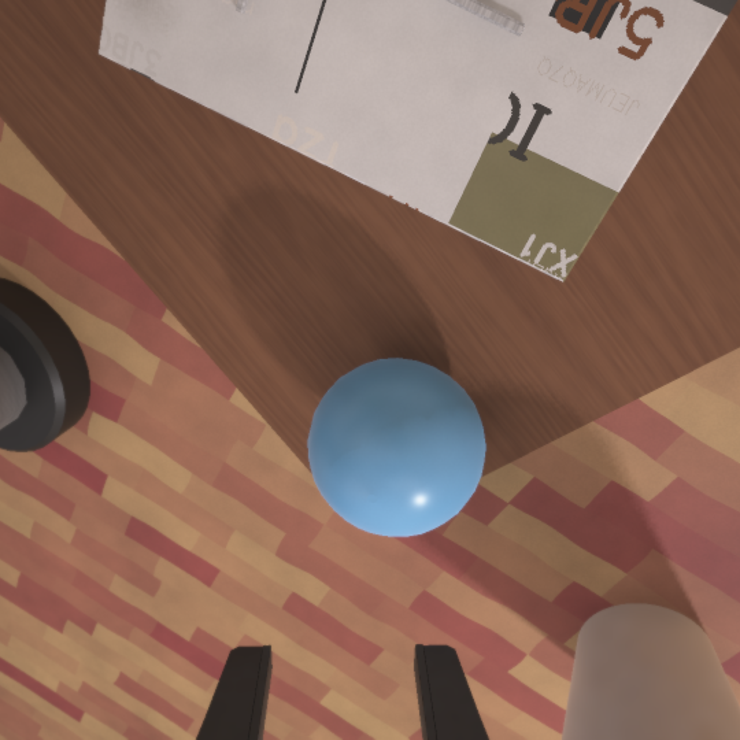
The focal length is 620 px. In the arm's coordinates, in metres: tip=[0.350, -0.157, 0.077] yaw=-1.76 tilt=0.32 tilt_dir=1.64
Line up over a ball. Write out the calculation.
Ball: pixel (396, 447)
Going straight down, the gripper lands at: (415, 464)
Error right in the image ~ -0.006 m
Error up in the image ~ 0.005 m
Image right, in the arm's axes = (cos(yaw), sin(yaw)) = (cos(-1.76), sin(-1.76)) = (-0.188, -0.982)
Image up, in the arm's axes = (-sin(yaw), cos(yaw)) = (0.982, -0.188)
Move = error right * image right + error up * image up = -0.006 * (-0.188, -0.982) + 0.005 * (0.982, -0.188) = (0.006, 0.005) m
Target = tip + move = (0.350, -0.157) + (0.006, 0.005) = (0.356, -0.152) m
Length of the move = sqrt(0.006**2 + 0.005**2) = 0.008 m
Lined up before moving (within 0.02 m)? 0.008 < 0.02, so yes
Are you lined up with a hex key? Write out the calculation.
Hex key: pixel (465, 4)
Going straight down, the gripper lands at: (415, 464)
Error right in the image ~ 0.000 m
Error up in the image ~ 0.131 m
Image right, in the arm's axes = (cos(yaw), sin(yaw)) = (cos(-1.76), sin(-1.76)) = (-0.188, -0.982)
Image up, in the arm's axes = (-sin(yaw), cos(yaw)) = (0.982, -0.188)
Move = error right * image right + error up * image up = 0.000 * (-0.188, -0.982) + 0.131 * (0.982, -0.188) = (0.129, -0.025) m
Target = tip + move = (0.350, -0.157) + (0.129, -0.025) = (0.479, -0.182) m
Length of the move = sqrt(0.129**2 + (-0.025)**2) = 0.131 m
Lined up (within 0.02 m)? 0.131 >= 0.02, so no
